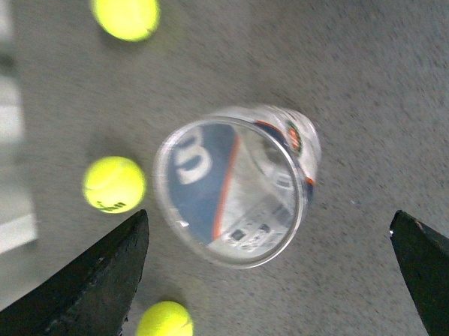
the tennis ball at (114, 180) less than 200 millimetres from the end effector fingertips Nope
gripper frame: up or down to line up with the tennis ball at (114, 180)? Down
